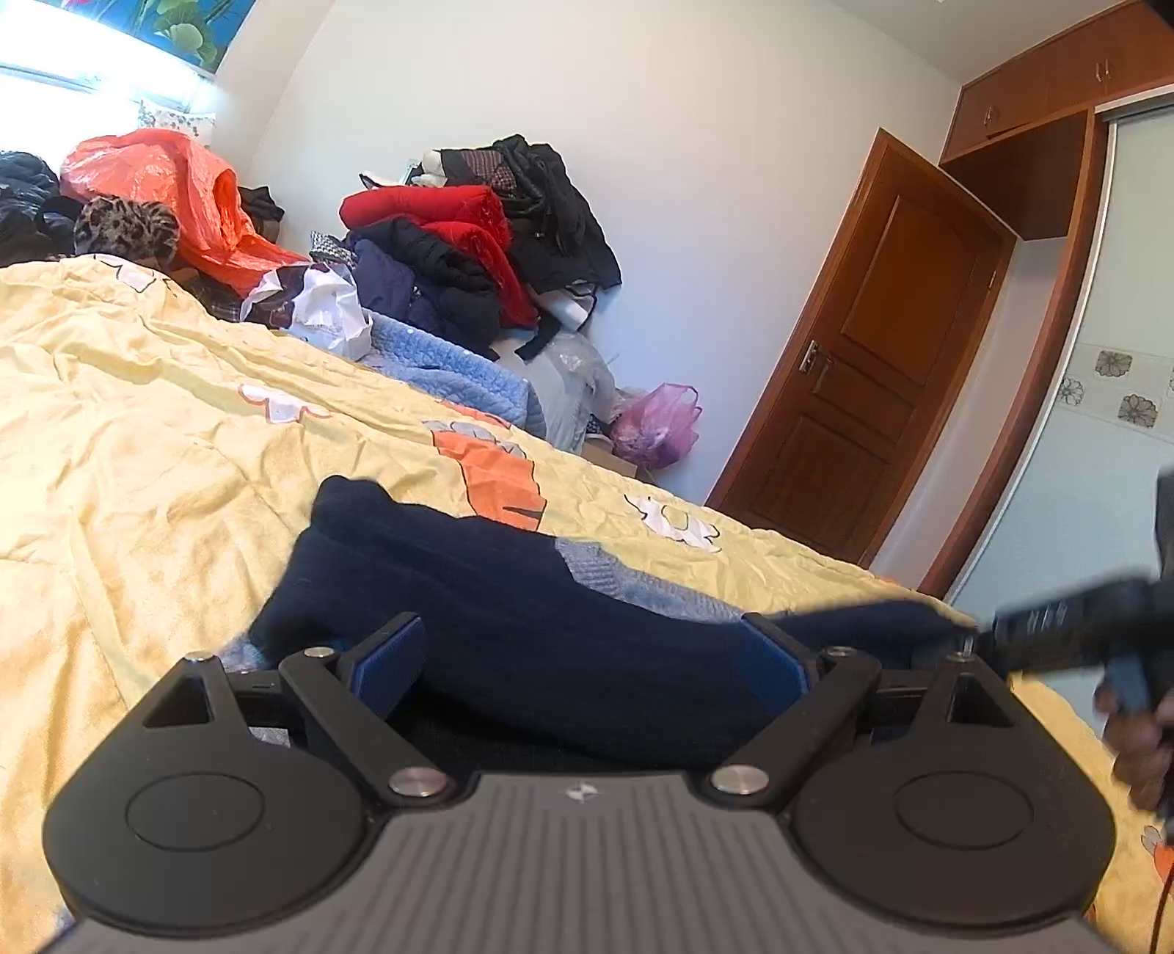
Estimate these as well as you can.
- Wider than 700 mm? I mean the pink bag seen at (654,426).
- Nope.
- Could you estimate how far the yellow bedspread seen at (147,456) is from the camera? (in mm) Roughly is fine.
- Around 202 mm.
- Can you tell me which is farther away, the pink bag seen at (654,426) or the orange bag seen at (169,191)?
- The pink bag.
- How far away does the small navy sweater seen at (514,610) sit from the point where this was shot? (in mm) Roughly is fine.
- Around 232 mm.
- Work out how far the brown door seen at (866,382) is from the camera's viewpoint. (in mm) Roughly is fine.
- Around 2123 mm.
